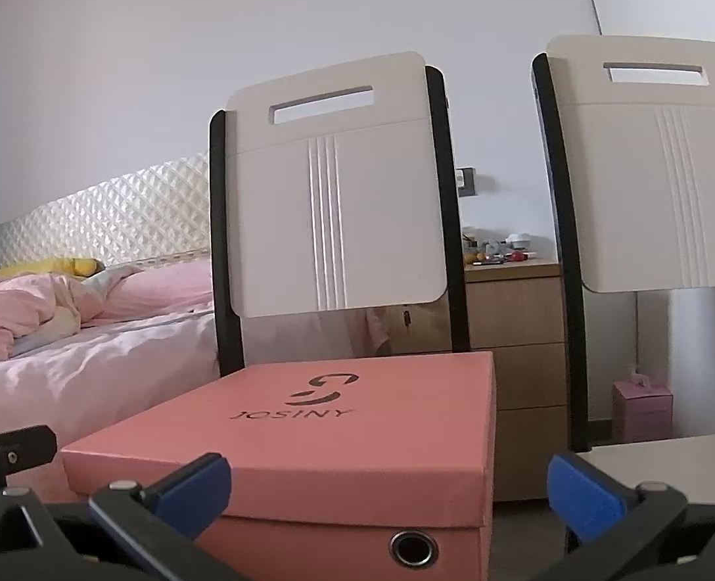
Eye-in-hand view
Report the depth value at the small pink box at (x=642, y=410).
Roughly 1.034 m.

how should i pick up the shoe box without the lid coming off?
hold it by the lower part from both sides and keep it level, rather than lifting by the lid.

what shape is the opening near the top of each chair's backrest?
it's a long, narrow rectangular slot.

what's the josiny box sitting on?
a chair

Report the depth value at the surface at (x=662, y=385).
Roughly 1.063 m.

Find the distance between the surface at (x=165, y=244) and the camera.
Roughly 1.565 m.

